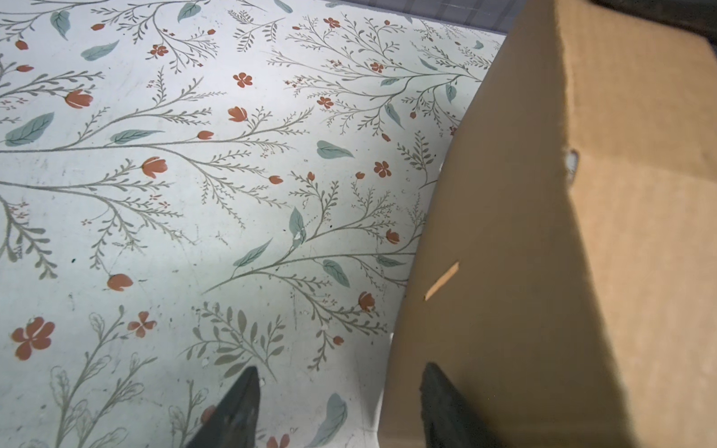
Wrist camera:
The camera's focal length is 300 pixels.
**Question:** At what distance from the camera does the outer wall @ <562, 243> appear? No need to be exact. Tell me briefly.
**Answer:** Along the camera's viewing axis, the outer wall @ <562, 243> is 7 cm out.

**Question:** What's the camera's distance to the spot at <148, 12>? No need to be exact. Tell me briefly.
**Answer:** Along the camera's viewing axis, the spot at <148, 12> is 25 cm out.

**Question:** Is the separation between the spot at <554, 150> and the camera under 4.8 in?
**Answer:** Yes

